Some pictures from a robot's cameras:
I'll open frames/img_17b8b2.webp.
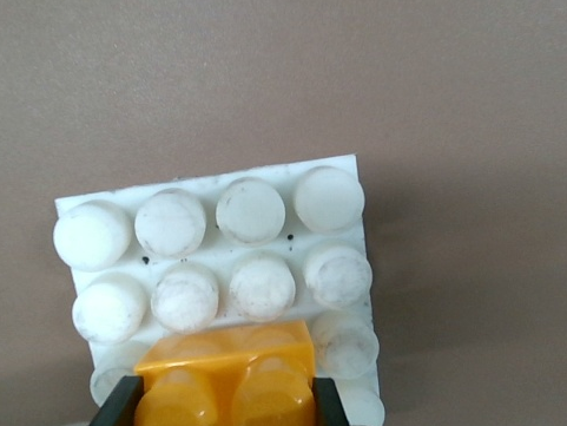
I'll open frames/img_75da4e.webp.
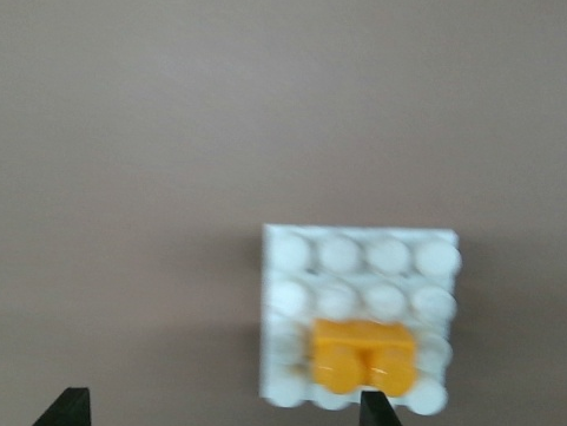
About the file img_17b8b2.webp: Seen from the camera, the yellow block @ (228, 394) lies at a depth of 154 mm.
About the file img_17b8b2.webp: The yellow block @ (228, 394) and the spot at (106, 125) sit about 119 mm from each other.
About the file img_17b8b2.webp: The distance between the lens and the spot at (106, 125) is 189 mm.
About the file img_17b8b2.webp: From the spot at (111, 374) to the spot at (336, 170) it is 126 mm.
